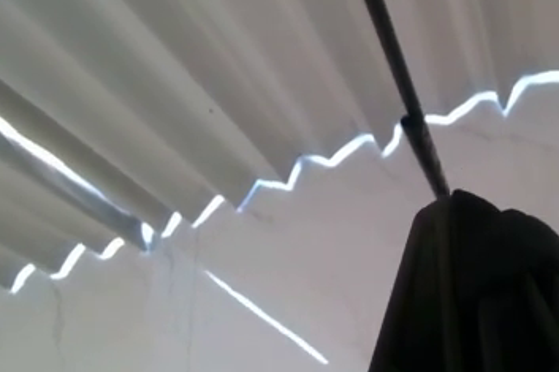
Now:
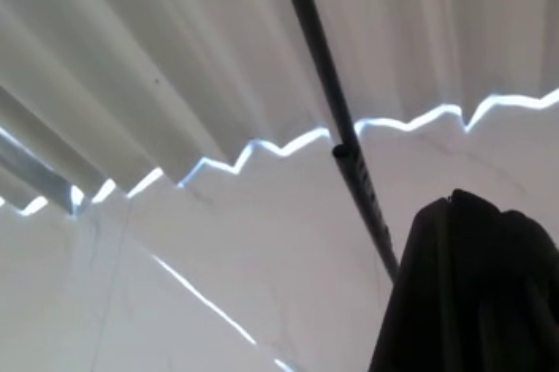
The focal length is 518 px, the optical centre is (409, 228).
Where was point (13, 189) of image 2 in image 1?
[92, 234]
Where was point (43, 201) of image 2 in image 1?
[120, 242]
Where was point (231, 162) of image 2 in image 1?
[284, 179]
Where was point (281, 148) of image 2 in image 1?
[328, 159]
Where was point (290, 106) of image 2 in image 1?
[333, 117]
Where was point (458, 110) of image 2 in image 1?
[493, 95]
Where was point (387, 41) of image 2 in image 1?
[417, 39]
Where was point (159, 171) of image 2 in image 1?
[220, 198]
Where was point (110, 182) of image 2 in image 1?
[176, 215]
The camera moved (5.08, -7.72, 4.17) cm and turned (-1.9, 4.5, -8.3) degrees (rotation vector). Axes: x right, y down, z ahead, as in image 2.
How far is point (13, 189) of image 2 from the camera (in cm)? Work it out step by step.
In image 1: (92, 234)
Lens distortion: too large to triangulate
Depth by eye ≈ 161.1 cm
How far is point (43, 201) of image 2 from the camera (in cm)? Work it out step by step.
In image 1: (120, 242)
Lens distortion: too large to triangulate
Depth by eye ≈ 169.3 cm
